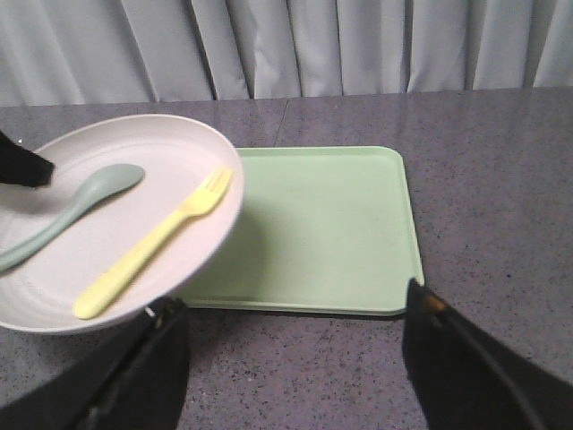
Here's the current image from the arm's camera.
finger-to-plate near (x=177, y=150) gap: 33.1 centimeters
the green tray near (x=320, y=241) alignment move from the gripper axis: right: 3.1 centimeters and down: 11.4 centimeters
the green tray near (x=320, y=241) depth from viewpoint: 43.1 centimeters
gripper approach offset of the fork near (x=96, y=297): 16.4 centimeters
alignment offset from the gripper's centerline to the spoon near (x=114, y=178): left: 15.8 centimeters and down: 4.7 centimeters
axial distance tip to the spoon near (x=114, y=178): 28.2 centimeters
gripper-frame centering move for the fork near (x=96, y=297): left: 13.3 centimeters and down: 9.6 centimeters
